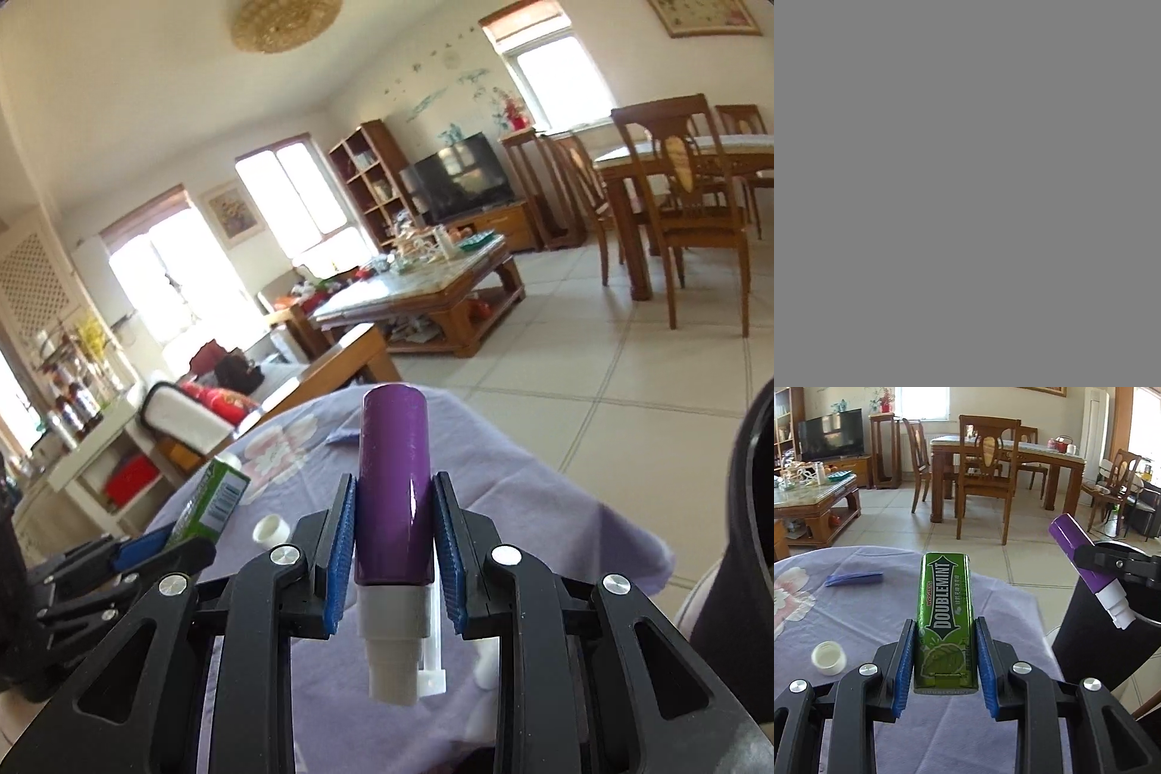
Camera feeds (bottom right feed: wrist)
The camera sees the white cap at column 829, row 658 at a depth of 21.1 centimeters.
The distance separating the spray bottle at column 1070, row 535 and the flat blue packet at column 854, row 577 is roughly 28.8 centimeters.
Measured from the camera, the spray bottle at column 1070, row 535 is 16.3 centimeters away.
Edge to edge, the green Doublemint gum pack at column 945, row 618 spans 2.6 centimeters.
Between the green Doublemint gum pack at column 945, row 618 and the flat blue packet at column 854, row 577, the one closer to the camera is the green Doublemint gum pack.
